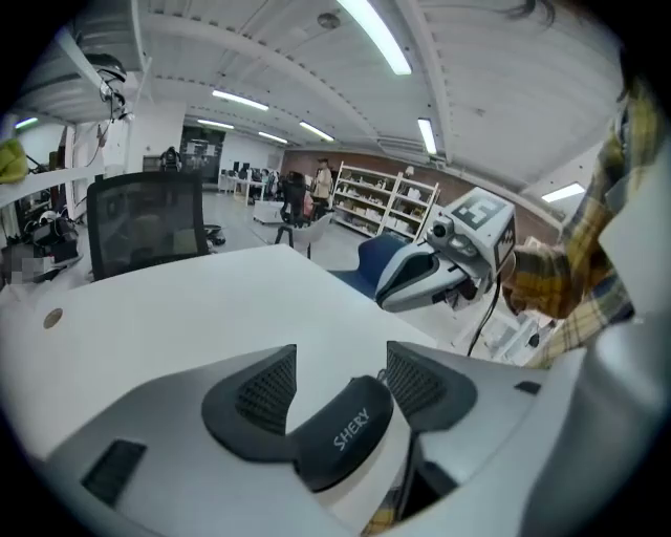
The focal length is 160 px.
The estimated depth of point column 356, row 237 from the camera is 4356 millimetres.
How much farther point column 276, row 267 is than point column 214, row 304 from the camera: 181 millimetres.
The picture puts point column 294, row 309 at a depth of 328 millimetres.
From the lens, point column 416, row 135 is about 2696 millimetres away.
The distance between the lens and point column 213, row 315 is 244 millimetres.
